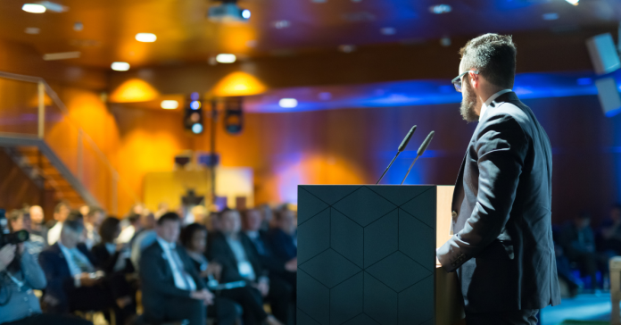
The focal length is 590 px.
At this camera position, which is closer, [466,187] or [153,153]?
[466,187]

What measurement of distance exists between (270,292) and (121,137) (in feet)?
24.8

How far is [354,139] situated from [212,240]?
717 cm

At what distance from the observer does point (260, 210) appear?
8438 mm

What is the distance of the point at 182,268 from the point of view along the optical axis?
4.83 metres

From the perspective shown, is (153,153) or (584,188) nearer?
(584,188)

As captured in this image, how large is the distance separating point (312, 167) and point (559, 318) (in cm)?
706

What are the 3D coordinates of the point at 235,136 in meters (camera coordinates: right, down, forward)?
(-1.76, -0.62, 13.82)

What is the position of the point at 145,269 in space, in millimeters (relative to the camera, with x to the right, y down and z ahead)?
(-1246, 807, 4438)

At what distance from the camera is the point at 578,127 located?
1056 cm

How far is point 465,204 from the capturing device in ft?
5.70

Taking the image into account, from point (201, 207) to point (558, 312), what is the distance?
17.6ft

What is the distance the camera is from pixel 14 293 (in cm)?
332

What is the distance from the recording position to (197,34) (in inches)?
333

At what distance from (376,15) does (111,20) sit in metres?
3.51

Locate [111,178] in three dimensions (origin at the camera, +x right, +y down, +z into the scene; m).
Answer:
(-3.76, 0.30, 11.12)

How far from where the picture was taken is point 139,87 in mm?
11141

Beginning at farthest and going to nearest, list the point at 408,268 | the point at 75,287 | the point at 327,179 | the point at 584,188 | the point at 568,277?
1. the point at 327,179
2. the point at 584,188
3. the point at 568,277
4. the point at 75,287
5. the point at 408,268

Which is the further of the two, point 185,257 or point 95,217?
point 95,217

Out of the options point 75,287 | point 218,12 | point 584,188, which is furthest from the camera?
point 584,188

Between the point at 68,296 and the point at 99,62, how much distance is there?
6.81 m

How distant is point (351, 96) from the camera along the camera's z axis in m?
10.9

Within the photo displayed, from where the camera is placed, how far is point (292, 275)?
5914 mm
